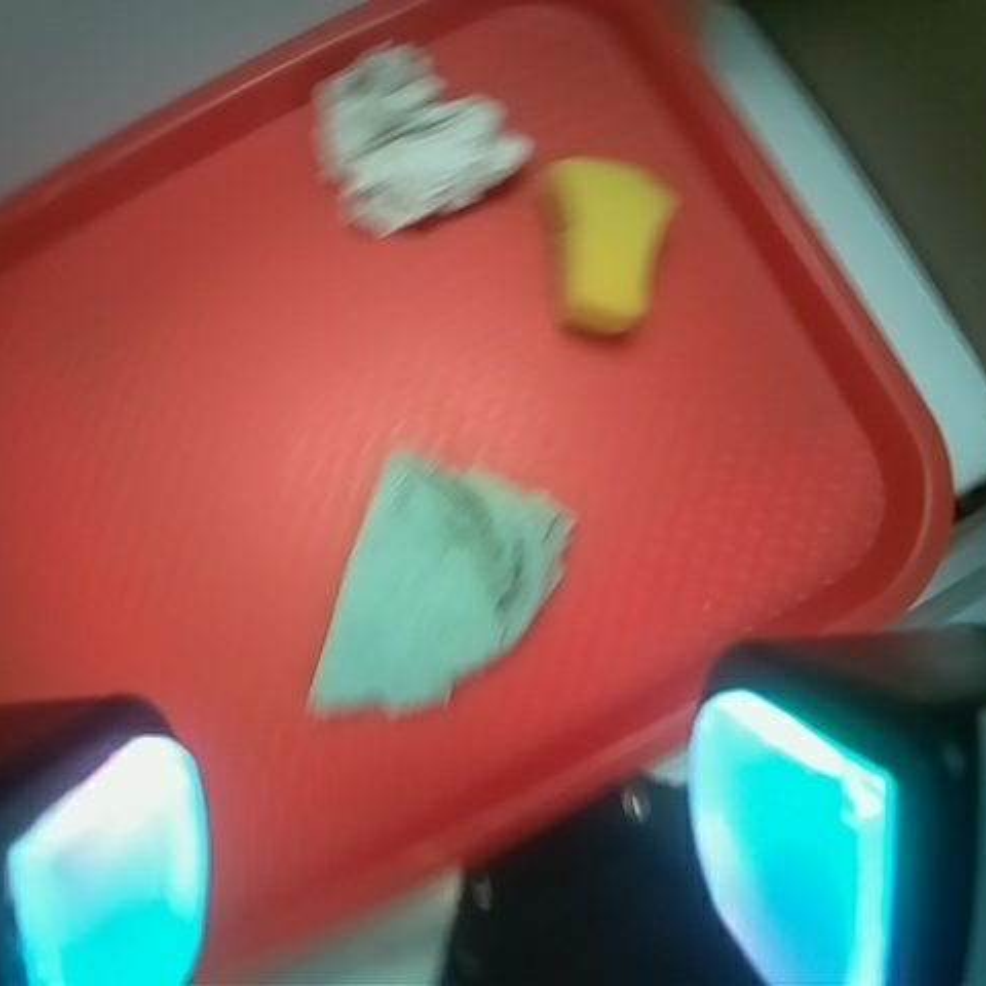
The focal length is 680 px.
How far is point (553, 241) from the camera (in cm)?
26.7
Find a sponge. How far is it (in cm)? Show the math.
Location: (609, 206)
Edge pixels: (611, 161), (611, 333)
Span in pixels = 333 - 161 = 172 px
Actual span ≈ 6.2 cm
Distance = focal length * actual span / span in pixels = 680 * 6.2 / 172 = 24.5 cm
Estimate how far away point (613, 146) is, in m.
0.271
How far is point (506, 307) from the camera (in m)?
0.264
